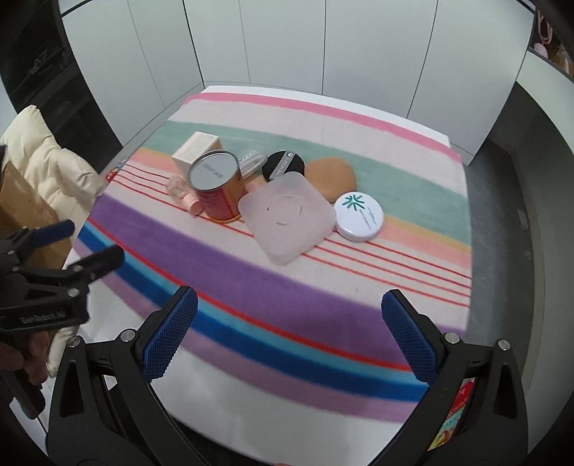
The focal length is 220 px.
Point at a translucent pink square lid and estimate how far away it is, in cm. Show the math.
Pixel: (287, 217)
Opposite edges: (267, 182), (310, 250)
Span in the image = √((310 − 267)² + (250 − 182)²) = 80 px
Real span ≈ 8.5 cm
Depth = focal length × real span / span in the image = 220 × 8.5 / 80 = 23.4 cm
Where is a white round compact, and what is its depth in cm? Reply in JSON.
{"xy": [359, 216], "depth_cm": 22.5}
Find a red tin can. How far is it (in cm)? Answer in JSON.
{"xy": [217, 186], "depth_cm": 19.7}
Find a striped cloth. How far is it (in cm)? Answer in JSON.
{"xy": [287, 272], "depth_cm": 21.5}
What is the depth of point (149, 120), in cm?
105.5
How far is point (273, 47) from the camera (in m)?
0.886
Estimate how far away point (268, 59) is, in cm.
96.8
